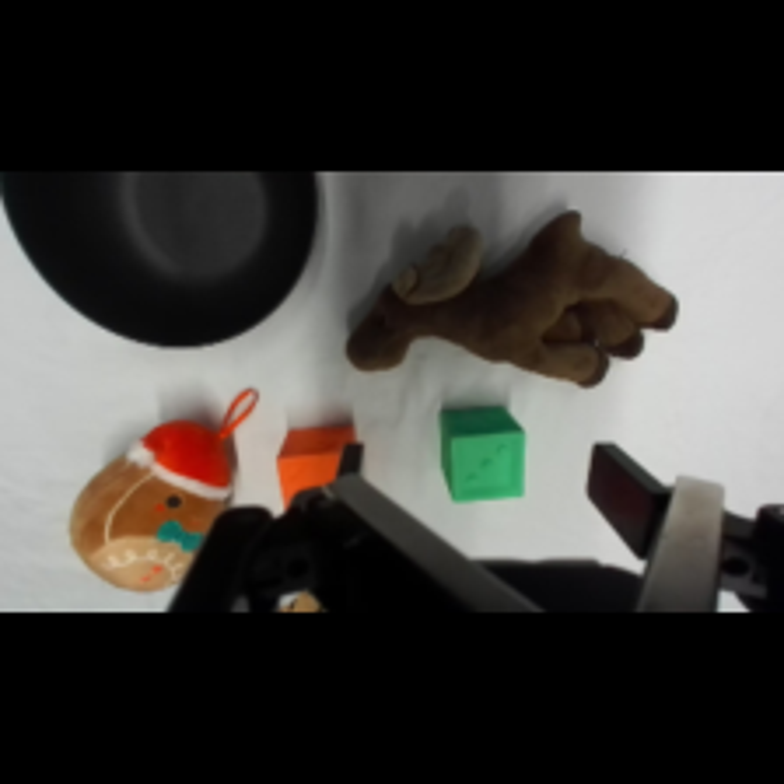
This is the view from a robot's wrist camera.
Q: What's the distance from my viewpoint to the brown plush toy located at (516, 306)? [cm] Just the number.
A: 27.9
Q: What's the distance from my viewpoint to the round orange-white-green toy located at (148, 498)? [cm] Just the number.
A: 28.8
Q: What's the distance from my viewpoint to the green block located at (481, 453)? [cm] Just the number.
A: 31.7
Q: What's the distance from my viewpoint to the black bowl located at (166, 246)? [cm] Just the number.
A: 30.0
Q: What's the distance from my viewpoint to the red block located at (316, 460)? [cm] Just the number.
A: 30.9
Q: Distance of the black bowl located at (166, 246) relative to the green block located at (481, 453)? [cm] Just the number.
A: 27.2
